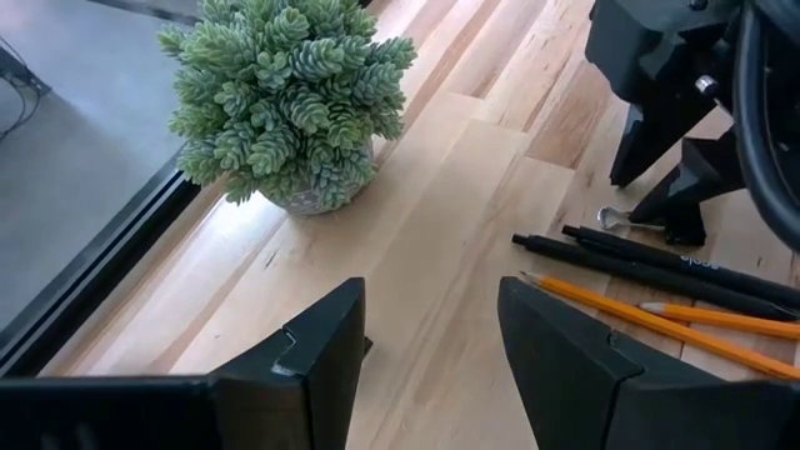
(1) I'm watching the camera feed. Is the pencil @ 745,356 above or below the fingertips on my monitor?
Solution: Below
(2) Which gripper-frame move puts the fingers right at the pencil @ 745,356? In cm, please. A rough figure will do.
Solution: 16 right / 7 down / 7 forward
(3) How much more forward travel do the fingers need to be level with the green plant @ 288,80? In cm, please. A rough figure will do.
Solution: 13
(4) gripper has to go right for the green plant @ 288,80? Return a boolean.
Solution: False
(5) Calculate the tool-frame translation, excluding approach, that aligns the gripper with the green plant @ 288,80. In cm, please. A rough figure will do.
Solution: 7 left / 6 up
